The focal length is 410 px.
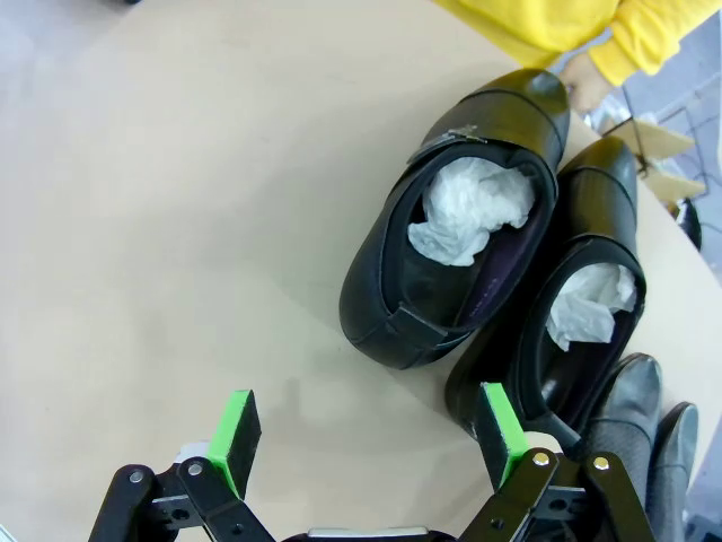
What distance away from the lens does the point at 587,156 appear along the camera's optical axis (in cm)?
27.8

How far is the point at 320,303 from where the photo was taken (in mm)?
260

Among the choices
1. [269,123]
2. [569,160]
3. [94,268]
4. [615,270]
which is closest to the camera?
[615,270]

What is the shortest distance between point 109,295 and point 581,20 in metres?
0.620

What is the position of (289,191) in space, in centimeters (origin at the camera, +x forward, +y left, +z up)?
(26.7, 4.8, 5.9)

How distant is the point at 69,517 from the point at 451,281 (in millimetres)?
316

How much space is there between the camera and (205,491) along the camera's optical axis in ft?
0.274

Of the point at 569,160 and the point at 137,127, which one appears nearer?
the point at 137,127

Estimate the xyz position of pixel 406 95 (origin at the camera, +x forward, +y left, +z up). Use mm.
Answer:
(294, -35, 142)

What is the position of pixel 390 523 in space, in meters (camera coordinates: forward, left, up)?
(0.243, -0.020, -0.165)

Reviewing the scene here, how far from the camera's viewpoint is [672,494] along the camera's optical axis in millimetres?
229

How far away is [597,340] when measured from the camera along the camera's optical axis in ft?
0.720

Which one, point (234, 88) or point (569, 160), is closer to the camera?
point (234, 88)

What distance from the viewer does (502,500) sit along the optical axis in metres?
0.079

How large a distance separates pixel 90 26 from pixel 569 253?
422 millimetres

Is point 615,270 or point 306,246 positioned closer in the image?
point 615,270

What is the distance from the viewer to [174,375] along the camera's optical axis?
9.35 inches

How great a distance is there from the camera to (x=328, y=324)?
25.8 cm

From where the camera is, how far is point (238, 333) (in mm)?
248

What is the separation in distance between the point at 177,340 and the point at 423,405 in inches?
6.51

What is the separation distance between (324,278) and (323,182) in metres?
0.066

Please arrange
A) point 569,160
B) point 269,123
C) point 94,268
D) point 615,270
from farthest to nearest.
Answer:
point 569,160 → point 269,123 → point 94,268 → point 615,270

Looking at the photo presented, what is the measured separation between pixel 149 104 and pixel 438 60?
0.234 meters
